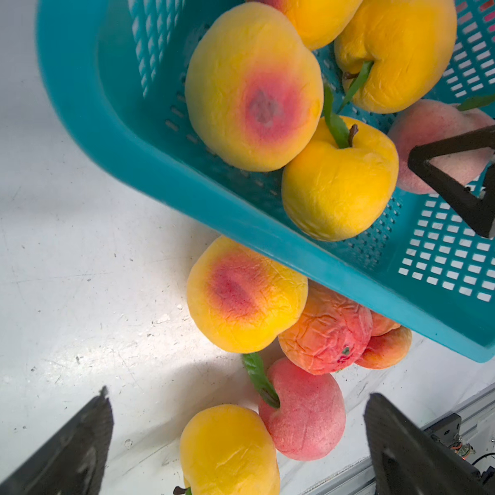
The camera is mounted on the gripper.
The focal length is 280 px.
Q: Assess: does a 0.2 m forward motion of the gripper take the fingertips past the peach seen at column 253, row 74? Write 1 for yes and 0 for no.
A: 1
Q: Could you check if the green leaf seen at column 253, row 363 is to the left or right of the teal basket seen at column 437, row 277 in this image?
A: Left
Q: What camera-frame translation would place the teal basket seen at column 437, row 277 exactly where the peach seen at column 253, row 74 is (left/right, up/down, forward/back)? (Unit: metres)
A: 0.192 m to the left, 0.101 m up and 0.145 m back
